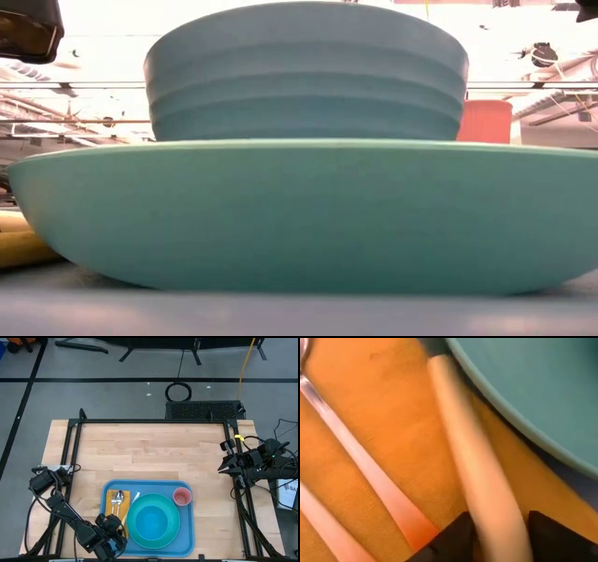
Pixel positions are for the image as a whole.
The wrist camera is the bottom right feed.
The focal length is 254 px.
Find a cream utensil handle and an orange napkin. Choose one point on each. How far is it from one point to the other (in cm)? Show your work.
Cream utensil handle: at (477, 481), depth ≈ 9.9 cm
Orange napkin: at (371, 434), depth ≈ 11.1 cm
Difference in the image plane ≈ 5.1 cm
Depth difference = 11.1 - 9.9 = 1.2 cm
Distance = √(difference in the image plane² + depth difference²) = √(5.1² + 1.2²) = 5.2 cm
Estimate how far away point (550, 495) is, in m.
0.114
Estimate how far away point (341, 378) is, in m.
0.114
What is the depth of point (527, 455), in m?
0.115
